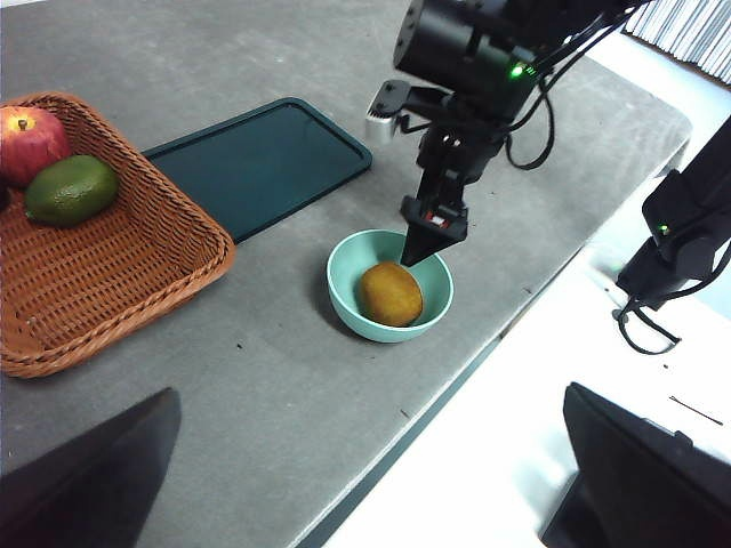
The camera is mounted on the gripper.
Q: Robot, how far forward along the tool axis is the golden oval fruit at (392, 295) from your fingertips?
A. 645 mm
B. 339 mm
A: B. 339 mm
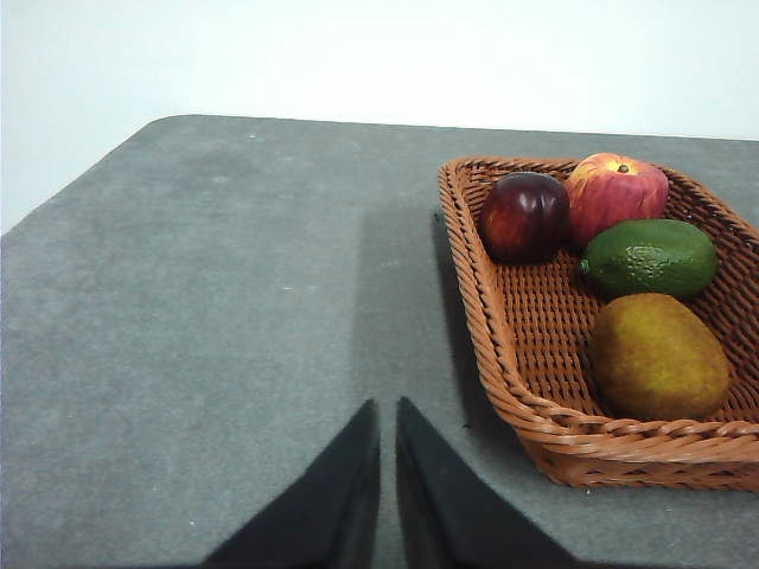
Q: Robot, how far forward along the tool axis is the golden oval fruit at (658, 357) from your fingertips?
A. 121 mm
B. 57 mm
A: A. 121 mm
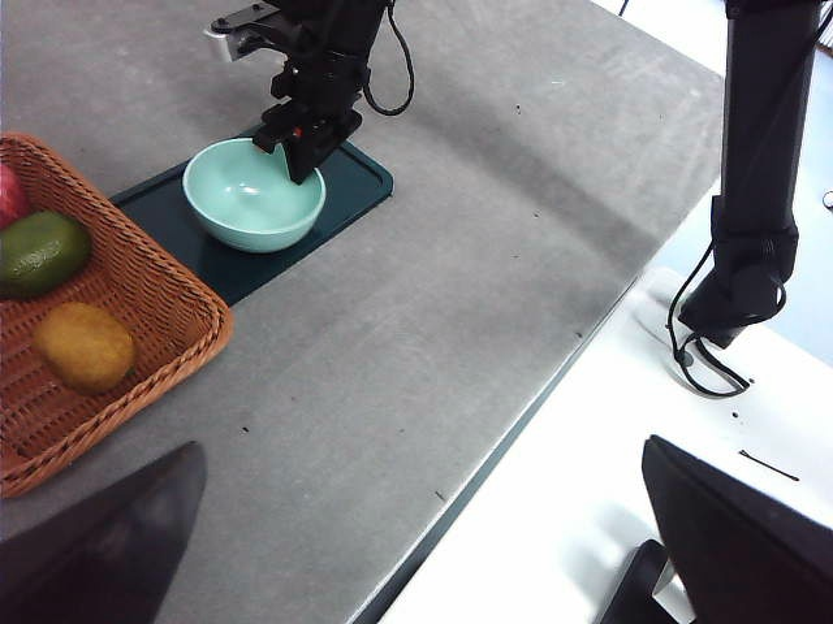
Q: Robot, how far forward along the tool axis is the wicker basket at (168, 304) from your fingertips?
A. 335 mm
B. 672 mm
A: A. 335 mm
